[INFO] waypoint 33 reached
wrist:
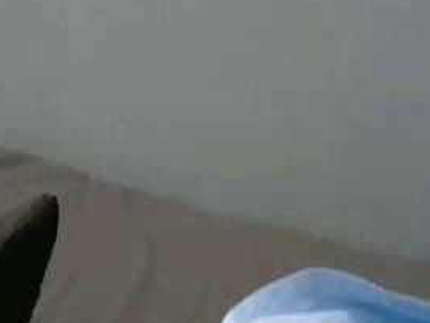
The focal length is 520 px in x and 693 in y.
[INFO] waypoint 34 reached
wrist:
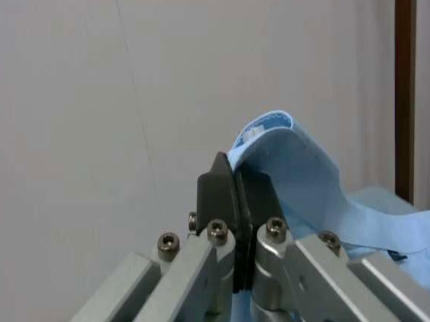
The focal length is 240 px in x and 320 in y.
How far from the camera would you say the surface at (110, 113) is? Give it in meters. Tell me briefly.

I'd estimate 0.530 metres.

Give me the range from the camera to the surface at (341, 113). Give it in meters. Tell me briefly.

It's 0.836 metres away.

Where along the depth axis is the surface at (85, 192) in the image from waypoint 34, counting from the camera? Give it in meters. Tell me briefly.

0.527 metres or so.

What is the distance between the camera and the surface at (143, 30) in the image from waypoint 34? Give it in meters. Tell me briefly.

0.538 metres from the camera.

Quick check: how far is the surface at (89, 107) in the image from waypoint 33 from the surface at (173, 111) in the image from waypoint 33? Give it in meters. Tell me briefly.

Roughly 0.134 metres.

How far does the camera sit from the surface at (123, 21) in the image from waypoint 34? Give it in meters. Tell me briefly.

It's roughly 0.518 metres from the lens.

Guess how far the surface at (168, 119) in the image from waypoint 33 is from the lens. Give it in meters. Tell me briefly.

It's about 0.775 metres away.

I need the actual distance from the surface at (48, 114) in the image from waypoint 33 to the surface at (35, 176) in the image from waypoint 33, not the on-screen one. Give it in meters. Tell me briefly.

They're about 0.111 metres apart.

